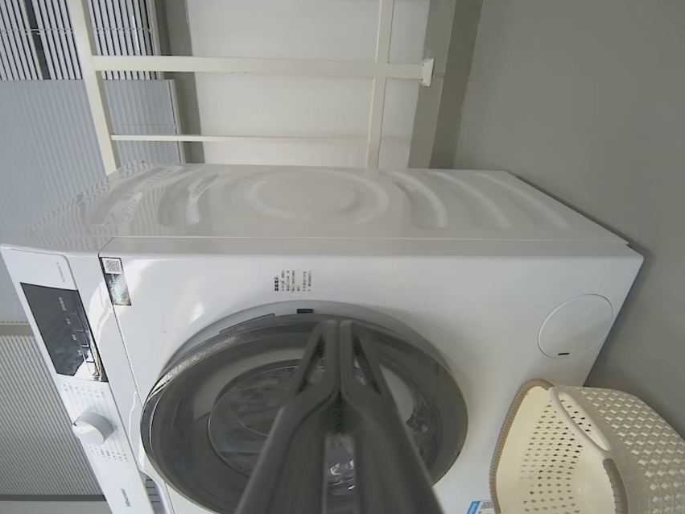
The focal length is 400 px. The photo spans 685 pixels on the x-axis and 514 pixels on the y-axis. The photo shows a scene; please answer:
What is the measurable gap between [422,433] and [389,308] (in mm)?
207

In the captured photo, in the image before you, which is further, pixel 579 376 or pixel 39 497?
pixel 39 497

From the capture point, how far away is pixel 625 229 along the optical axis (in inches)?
22.01

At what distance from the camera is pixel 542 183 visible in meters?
0.76

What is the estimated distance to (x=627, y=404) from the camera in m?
0.48

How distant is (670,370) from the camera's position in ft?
1.59

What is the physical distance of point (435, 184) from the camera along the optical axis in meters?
0.72

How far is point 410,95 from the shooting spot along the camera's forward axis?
1207 mm

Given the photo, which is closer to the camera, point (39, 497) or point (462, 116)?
point (462, 116)

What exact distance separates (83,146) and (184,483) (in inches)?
45.05

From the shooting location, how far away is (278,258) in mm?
454

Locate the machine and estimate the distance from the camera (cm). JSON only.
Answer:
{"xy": [376, 285], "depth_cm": 48.0}

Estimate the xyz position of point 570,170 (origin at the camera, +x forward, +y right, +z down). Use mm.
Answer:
(683, 385, -146)

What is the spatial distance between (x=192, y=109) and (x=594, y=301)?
1130 mm

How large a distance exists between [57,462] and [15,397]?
448mm

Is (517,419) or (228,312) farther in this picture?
(517,419)

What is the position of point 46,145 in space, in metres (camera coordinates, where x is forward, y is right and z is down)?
(1.240, -0.965, -0.365)

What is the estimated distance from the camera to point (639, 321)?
53.3cm
